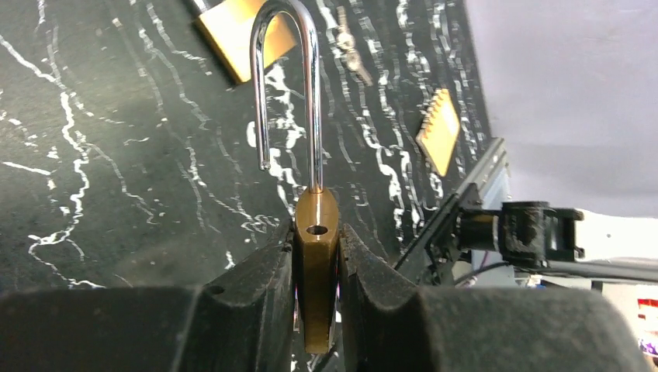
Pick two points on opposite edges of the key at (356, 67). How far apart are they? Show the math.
True size ≈ 4.2 cm
Edge pixels: (347, 50), (366, 85)
Apparent size = √((366 − 347)² + (85 − 50)²) = 40 px
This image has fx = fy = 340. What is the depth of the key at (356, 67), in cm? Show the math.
Depth = focal length × true size / apparent size = 340 × 4.2 / 40 = 35.7 cm
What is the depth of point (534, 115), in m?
0.638
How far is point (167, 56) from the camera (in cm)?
21.3
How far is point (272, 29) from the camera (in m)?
0.255
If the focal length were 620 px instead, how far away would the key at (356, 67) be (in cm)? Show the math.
Depth = focal length × true size / apparent size = 620 × 4.2 / 40 = 65.1 cm
